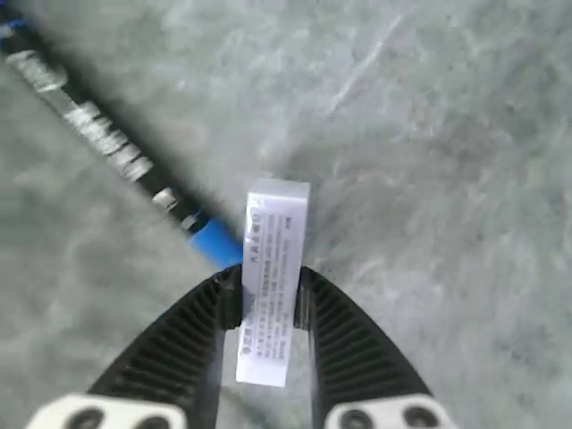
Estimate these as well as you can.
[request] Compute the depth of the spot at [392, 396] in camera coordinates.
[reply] It's 82 mm away.
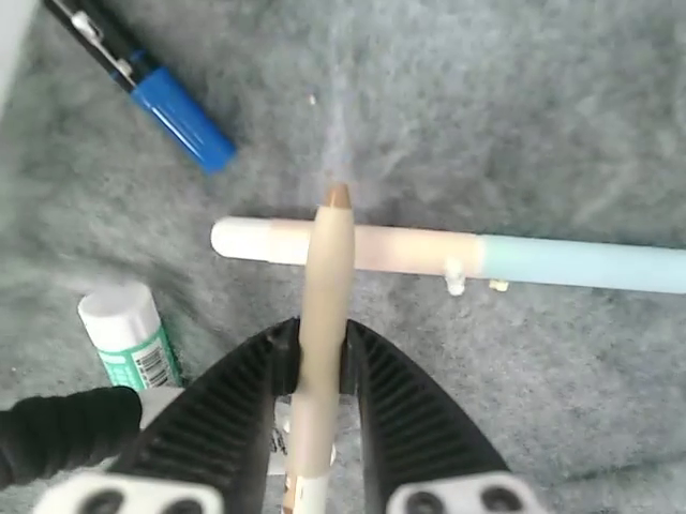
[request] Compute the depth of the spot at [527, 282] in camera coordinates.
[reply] It's 135 mm away.
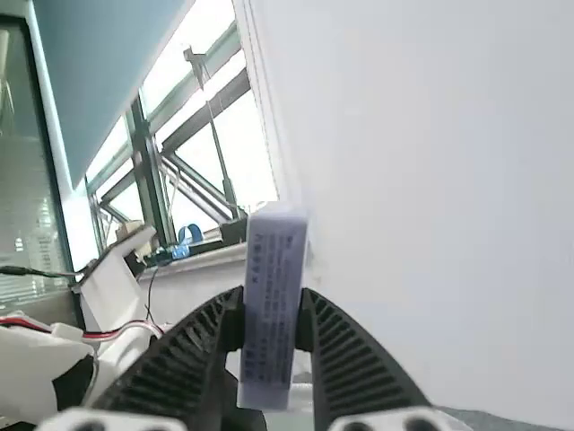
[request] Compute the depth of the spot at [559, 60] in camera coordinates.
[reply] It's 398 mm away.
